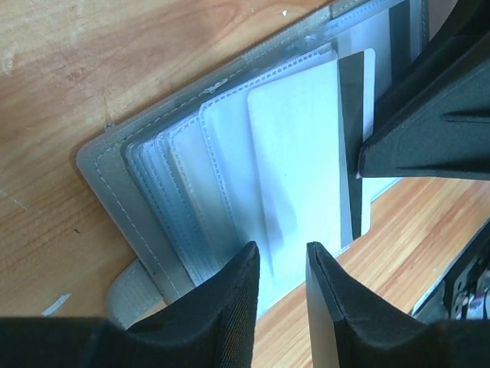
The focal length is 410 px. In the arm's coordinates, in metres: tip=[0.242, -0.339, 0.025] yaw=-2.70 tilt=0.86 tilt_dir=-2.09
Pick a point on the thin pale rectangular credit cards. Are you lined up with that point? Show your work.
Thin pale rectangular credit cards: pixel (295, 153)
Going straight down, the gripper lands at: (266, 239)
Error right in the picture ≈ 0.013 m
Error up in the picture ≈ 0.032 m
Picture right, in the arm's axes = (cos(yaw), sin(yaw)) = (cos(-2.70), sin(-2.70)) = (-0.904, -0.427)
Picture up, in the arm's axes = (-sin(yaw), cos(yaw)) = (0.427, -0.904)
Move = error right × picture right + error up × picture up = 0.013 × (-0.904, -0.427) + 0.032 × (0.427, -0.904) = (0.002, -0.034) m
Goal = tip + move = (0.242, -0.339) + (0.002, -0.034) = (0.244, -0.373) m
Distance to move = √(0.002² + (-0.034)²) = 0.034 m
Lined up (within 0.02 m)? 0.034 ≥ 0.02, so no
